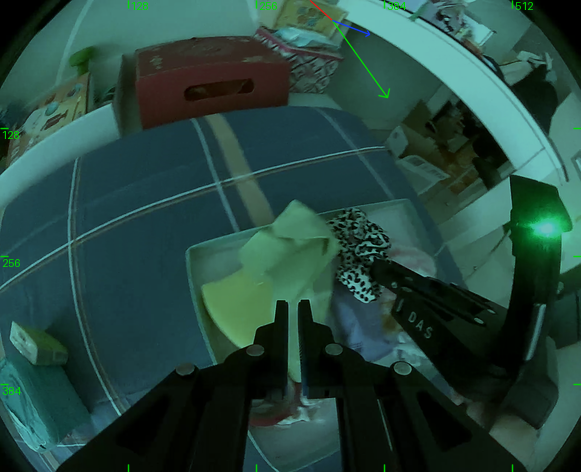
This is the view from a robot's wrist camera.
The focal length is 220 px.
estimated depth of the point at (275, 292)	0.153 meters
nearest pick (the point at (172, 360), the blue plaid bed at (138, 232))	The point at (172, 360)
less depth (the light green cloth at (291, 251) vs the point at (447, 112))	The light green cloth at (291, 251)
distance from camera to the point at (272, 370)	0.070 meters
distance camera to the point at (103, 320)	0.153 meters
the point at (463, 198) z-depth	1.319 meters
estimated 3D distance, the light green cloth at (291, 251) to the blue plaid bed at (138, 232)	0.162 meters
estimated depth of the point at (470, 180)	1.182 meters
